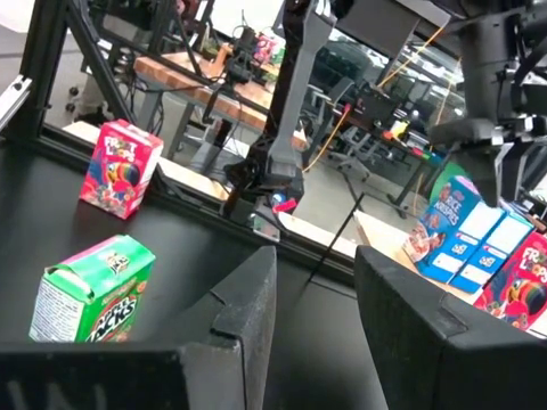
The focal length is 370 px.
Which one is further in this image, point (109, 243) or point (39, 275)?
point (39, 275)

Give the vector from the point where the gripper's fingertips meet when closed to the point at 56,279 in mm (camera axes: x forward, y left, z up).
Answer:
(135, 155, -31)

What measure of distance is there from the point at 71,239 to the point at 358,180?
4.297 meters

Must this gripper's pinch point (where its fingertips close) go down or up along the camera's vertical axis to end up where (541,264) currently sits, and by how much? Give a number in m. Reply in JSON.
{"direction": "down", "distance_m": 0.045}

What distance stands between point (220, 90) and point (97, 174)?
3.859ft

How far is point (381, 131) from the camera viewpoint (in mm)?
4192

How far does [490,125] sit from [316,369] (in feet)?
1.113

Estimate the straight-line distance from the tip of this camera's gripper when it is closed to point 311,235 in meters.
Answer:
0.644

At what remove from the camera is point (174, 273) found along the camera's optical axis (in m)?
0.493

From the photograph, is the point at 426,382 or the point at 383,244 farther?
the point at 383,244

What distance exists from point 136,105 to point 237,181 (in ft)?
4.068

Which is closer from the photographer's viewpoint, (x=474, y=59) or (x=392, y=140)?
(x=474, y=59)

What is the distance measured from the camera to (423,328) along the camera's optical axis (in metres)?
0.064

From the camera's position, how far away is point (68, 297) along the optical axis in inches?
9.55

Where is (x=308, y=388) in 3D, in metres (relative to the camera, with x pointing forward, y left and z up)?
(0.422, -0.040, -0.211)

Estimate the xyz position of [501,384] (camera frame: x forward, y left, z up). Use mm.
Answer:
(44, -28, -22)

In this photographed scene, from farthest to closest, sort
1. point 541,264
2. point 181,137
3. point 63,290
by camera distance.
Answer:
1. point 181,137
2. point 541,264
3. point 63,290

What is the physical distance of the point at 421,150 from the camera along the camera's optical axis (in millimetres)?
4334

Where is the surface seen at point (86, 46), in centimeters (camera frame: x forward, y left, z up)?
(52.9, 26.5, 22.5)

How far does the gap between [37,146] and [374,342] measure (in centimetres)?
65.0

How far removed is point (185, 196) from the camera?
64.3 cm

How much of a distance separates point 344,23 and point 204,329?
0.596m

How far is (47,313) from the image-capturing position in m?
0.253

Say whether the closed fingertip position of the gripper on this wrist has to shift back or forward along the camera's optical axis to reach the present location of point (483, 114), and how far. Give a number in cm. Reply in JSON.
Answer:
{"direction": "forward", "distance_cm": 28.3}

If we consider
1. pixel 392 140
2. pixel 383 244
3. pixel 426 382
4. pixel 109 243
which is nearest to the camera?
pixel 426 382

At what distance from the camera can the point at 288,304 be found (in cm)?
54.4

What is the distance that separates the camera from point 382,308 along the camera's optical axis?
3.25 inches
